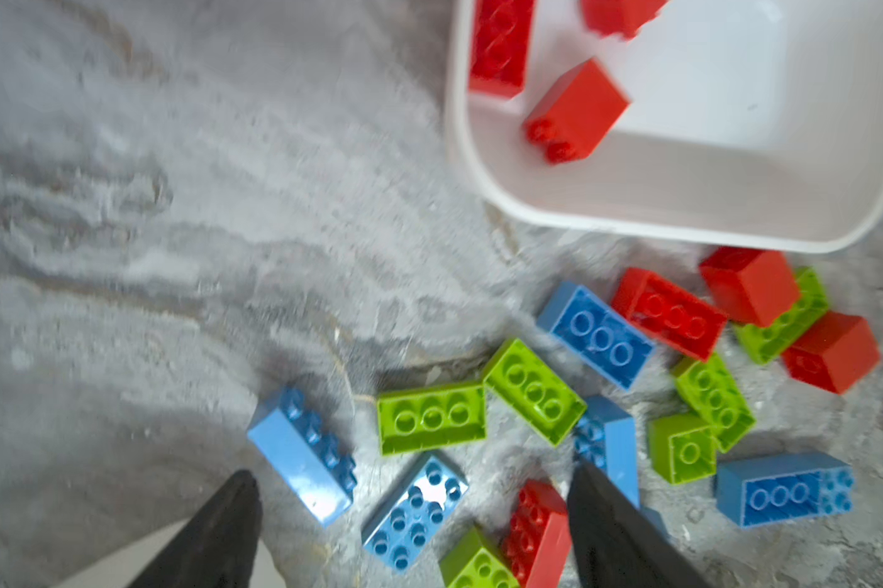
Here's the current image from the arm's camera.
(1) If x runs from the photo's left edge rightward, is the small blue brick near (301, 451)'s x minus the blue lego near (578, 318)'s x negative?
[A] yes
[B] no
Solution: A
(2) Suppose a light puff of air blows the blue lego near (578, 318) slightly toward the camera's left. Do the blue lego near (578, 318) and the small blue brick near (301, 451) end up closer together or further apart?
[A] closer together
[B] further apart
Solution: A
